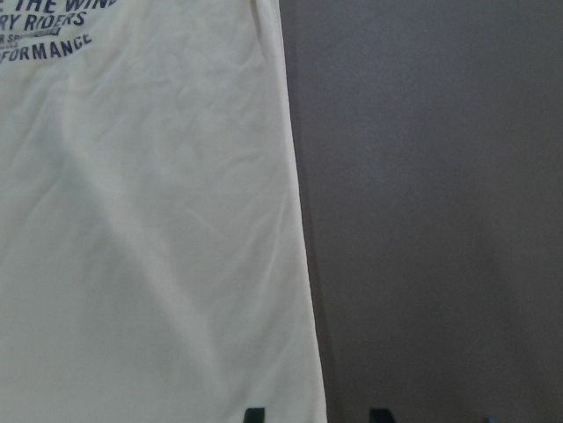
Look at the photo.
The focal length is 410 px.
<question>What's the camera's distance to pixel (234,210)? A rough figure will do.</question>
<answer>About 21 cm from the camera.</answer>
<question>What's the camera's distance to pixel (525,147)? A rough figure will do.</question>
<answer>About 22 cm from the camera.</answer>
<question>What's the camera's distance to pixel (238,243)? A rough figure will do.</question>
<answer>About 20 cm from the camera.</answer>
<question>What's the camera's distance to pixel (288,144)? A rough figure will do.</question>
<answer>About 22 cm from the camera.</answer>
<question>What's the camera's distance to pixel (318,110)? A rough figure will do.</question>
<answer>About 23 cm from the camera.</answer>
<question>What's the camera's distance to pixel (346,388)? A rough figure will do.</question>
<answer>About 18 cm from the camera.</answer>
